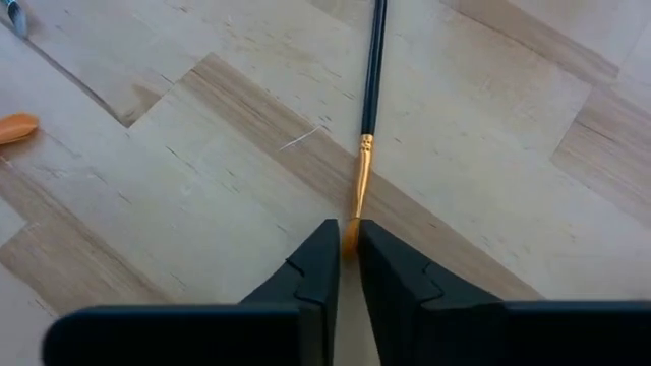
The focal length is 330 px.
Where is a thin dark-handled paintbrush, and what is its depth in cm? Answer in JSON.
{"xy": [371, 97], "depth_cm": 12.7}
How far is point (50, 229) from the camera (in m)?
0.109
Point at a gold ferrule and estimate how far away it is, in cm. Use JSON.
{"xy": [364, 158], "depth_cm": 11.9}
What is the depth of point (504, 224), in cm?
11.6
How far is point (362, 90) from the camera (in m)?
0.128
